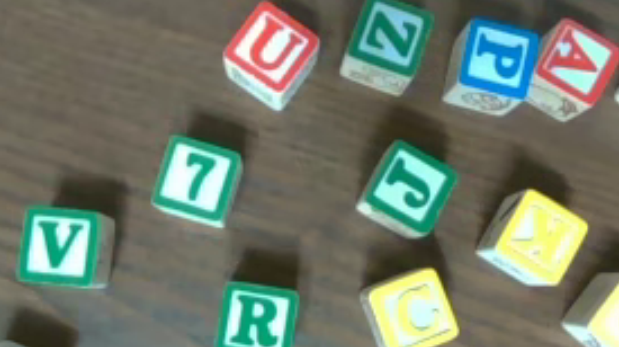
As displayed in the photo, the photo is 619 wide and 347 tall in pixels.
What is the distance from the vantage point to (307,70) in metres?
0.319

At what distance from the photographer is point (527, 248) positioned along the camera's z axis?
29.7cm

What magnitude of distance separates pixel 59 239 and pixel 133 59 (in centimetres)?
9.1

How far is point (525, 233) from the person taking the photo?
0.298 m

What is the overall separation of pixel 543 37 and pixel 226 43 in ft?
0.455

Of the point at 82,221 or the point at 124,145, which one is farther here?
the point at 124,145

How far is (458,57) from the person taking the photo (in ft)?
1.040

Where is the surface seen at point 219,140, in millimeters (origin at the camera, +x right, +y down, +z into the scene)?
(-40, -14, 329)

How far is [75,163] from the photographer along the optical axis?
32.4 cm

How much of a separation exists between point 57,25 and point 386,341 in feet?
0.660

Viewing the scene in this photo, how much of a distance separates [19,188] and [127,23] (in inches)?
3.46

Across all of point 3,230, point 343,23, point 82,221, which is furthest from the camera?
point 343,23

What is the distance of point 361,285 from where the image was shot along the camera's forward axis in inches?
12.68

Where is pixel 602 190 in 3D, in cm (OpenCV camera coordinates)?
(13.3, 0.8, 33.4)

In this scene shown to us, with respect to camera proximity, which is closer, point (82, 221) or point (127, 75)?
point (82, 221)

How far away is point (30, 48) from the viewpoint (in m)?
0.330

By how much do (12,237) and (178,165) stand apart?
86 mm

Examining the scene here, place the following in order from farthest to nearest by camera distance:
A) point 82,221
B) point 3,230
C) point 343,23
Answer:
point 343,23
point 3,230
point 82,221

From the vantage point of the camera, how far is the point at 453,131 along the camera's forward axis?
33.5 centimetres

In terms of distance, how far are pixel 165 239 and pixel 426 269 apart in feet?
0.374

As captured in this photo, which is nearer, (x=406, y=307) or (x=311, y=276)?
(x=406, y=307)

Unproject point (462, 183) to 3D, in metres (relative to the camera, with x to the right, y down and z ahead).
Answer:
(0.069, 0.005, 0.331)

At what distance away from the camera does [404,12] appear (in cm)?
31.0
